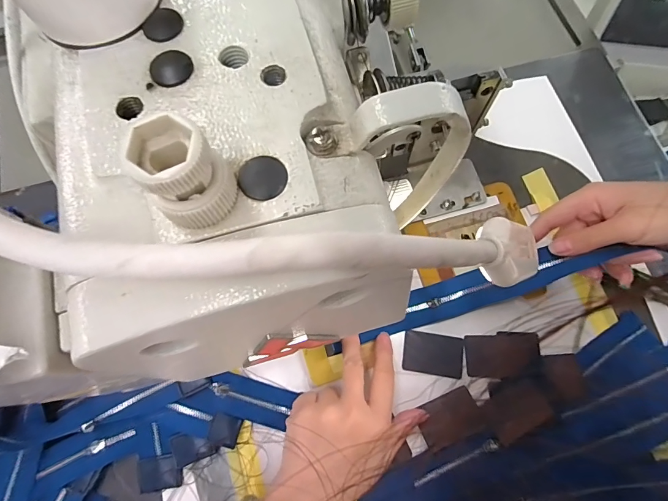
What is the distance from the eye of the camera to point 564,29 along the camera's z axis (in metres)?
0.454

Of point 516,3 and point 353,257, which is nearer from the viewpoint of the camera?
point 353,257

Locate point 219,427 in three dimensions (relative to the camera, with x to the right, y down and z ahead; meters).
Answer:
(-0.096, 0.149, 0.315)

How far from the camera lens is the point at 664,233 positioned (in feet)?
0.893

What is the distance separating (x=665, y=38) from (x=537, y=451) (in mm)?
563

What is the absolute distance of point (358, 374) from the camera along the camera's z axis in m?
0.292

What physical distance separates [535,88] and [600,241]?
0.221m

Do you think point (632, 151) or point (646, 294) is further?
point (632, 151)

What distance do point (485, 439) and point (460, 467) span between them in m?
0.030

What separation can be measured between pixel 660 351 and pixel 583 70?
31.4 centimetres

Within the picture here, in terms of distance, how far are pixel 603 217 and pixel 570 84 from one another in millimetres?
219

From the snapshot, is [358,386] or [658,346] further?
[658,346]

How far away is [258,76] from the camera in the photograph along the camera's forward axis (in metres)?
0.107

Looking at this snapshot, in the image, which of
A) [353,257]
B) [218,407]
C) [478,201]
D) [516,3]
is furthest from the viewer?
[516,3]

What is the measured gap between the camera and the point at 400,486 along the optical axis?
0.991ft

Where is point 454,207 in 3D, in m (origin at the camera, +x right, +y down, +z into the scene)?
(0.116, -0.042, 0.363)

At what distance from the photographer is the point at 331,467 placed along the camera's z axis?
280mm

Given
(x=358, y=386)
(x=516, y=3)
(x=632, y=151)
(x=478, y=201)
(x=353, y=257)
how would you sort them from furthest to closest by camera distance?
(x=516, y=3) > (x=632, y=151) > (x=478, y=201) > (x=358, y=386) > (x=353, y=257)

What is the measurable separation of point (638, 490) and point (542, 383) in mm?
105

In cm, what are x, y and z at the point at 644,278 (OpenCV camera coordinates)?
(28.2, 2.5, 34.2)

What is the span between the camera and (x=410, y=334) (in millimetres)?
337

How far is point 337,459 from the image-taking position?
0.281 m

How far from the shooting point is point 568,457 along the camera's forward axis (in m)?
0.307
